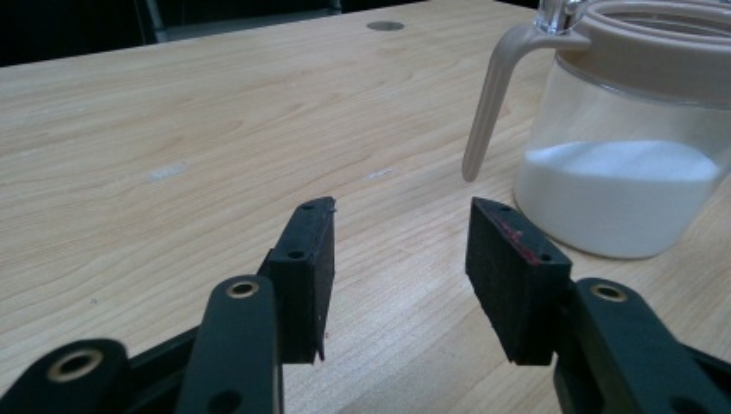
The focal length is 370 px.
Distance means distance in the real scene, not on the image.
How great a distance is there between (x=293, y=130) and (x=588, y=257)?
19.4 cm

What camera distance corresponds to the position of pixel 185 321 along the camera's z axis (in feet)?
0.471

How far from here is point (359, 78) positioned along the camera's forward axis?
340 mm

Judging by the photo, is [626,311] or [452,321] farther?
[452,321]

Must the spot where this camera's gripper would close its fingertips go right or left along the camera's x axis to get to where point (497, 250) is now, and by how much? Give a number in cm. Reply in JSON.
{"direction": "right", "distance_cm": 2.0}

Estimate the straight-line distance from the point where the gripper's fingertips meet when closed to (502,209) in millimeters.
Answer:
31

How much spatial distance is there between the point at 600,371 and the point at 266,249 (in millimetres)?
143

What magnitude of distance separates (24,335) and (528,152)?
22.6cm

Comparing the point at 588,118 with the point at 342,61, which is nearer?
the point at 588,118

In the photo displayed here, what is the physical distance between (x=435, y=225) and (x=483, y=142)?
47mm

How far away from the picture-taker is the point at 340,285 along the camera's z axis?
6.22 inches

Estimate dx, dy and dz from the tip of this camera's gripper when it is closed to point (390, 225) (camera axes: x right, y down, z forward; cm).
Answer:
(0.2, 0.3, 7.4)

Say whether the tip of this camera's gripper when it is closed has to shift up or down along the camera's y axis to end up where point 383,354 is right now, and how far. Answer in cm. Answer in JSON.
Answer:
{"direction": "down", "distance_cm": 4.6}

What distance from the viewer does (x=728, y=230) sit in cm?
18.5

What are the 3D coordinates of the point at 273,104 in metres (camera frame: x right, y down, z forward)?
(-0.072, -0.081, 0.295)

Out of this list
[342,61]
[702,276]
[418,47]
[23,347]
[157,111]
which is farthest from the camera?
[418,47]

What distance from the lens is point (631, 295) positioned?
0.067 metres

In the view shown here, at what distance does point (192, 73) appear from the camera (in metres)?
0.345

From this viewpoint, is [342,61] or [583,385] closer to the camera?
[583,385]

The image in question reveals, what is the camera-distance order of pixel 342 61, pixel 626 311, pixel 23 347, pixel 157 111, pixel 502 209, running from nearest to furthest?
pixel 626 311 < pixel 502 209 < pixel 23 347 < pixel 157 111 < pixel 342 61

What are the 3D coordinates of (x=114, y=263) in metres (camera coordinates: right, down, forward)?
(-0.112, 0.025, 0.166)

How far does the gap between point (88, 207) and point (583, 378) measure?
0.227 m

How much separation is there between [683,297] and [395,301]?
0.120m

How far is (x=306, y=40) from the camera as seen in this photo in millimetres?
429

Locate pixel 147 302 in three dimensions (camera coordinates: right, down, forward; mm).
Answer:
(-88, 39, 150)

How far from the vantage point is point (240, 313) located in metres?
0.062

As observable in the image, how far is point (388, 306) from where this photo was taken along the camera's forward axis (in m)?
0.150
